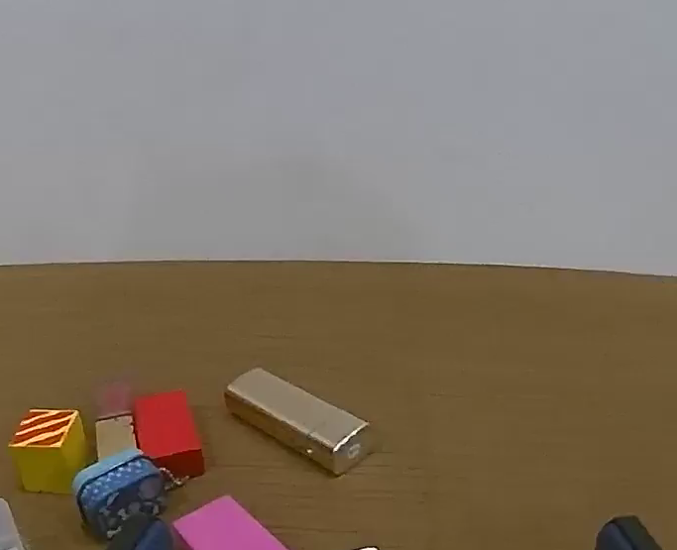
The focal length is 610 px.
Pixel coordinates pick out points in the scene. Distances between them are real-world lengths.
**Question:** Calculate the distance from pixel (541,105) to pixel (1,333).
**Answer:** Around 449 mm

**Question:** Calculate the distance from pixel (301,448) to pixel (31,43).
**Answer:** Around 427 mm

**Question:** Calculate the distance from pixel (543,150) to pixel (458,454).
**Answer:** Around 288 mm

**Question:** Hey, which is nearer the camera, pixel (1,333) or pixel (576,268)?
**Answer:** Pixel (1,333)

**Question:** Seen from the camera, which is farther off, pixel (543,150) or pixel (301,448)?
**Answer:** Pixel (543,150)

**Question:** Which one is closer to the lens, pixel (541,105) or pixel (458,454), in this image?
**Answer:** Pixel (458,454)

